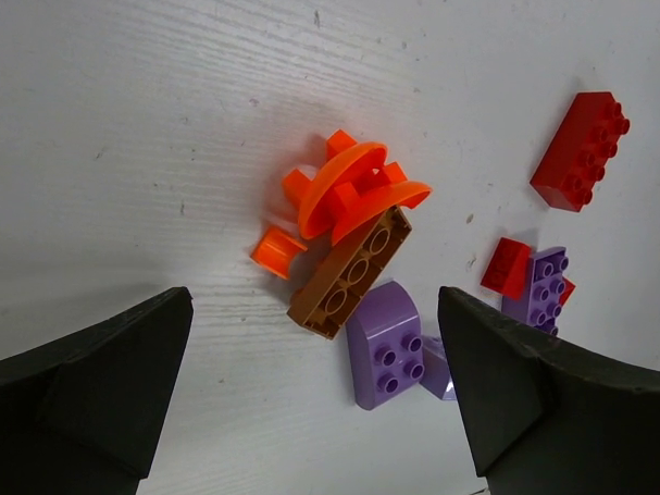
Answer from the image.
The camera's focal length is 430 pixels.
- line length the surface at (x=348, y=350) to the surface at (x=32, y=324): 134 mm.
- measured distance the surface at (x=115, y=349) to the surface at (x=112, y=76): 86 mm.
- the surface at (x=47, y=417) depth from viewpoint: 76 mm.
